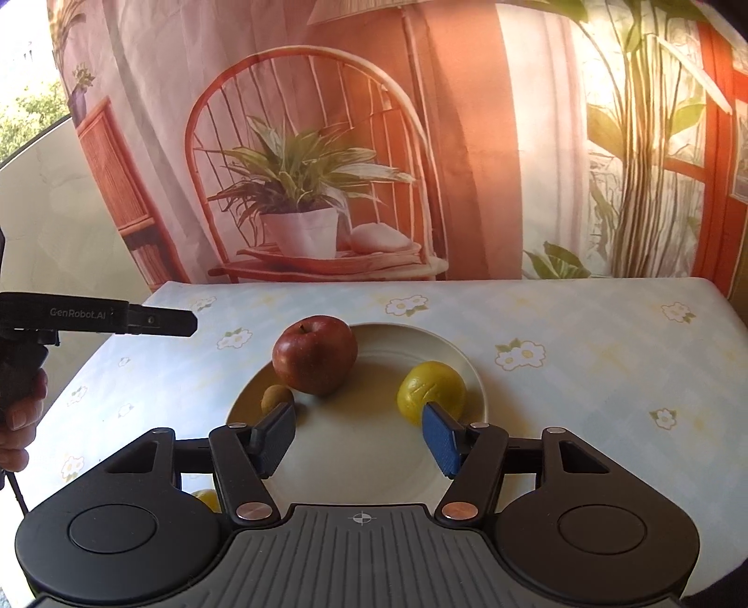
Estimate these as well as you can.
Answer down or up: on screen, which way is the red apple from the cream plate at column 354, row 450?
up
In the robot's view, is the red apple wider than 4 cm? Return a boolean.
true
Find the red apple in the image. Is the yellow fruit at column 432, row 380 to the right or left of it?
right
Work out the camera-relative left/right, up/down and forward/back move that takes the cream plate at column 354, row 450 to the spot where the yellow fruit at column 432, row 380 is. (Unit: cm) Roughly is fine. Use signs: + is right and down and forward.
[5, -5, -2]
